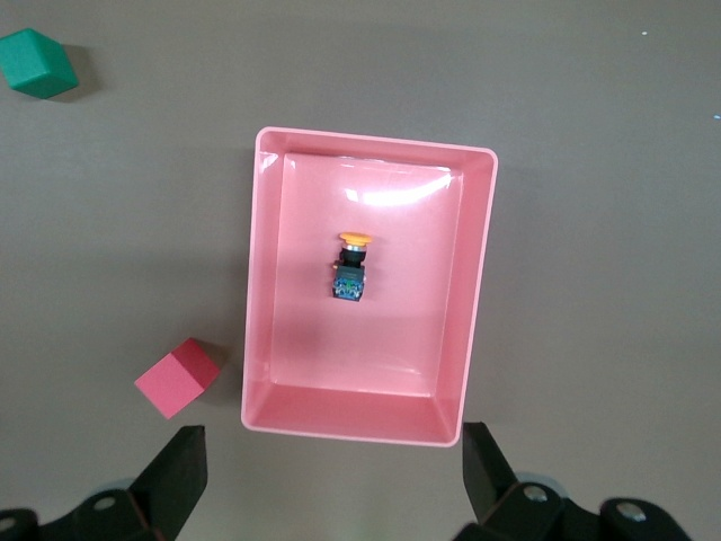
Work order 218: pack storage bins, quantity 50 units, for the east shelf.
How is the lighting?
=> Fairly even, with a bright glare spot
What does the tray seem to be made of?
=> It seems to be made of smooth, glossy plastic.
distance from camera to the surface at (181,212)? [inches]
=> 21.1 inches.
depth check: the surface at (421,384) beyond the surface at (385,438)? True or false?
=> True.
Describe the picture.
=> A top-down view shows a pink tray holding a small toy figure on a grey surface, with a green block and a pink block to its left and black gripper parts at the bottom edge.
Less than 30 inches from the camera: is that where the spot seen at (352,264) is? True or false?
=> True.
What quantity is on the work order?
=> 50 units
